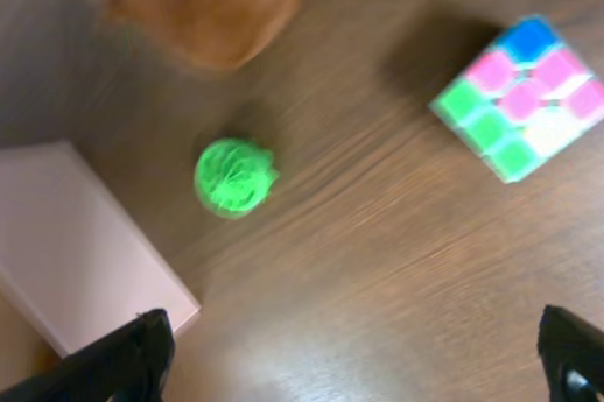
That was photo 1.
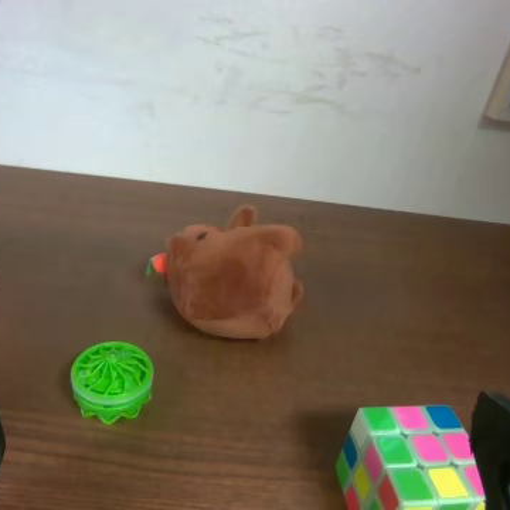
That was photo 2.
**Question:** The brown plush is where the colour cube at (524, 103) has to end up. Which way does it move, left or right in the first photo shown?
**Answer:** left

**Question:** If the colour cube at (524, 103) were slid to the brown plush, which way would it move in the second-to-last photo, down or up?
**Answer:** up

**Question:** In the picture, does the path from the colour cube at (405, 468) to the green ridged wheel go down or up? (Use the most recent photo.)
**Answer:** up

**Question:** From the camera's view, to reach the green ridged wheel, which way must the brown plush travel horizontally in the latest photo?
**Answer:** left

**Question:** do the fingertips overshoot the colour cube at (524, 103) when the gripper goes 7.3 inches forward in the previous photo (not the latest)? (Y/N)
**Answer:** Y

